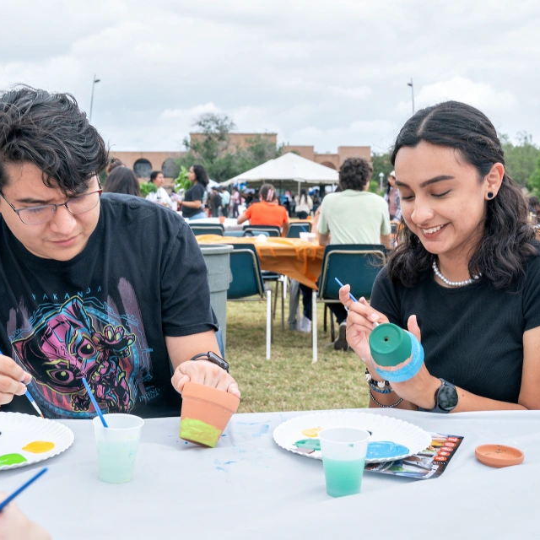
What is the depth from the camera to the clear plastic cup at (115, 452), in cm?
107.2
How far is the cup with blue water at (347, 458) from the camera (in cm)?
101.8
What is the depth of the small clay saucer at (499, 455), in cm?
114.1
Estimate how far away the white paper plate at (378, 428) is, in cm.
129.6
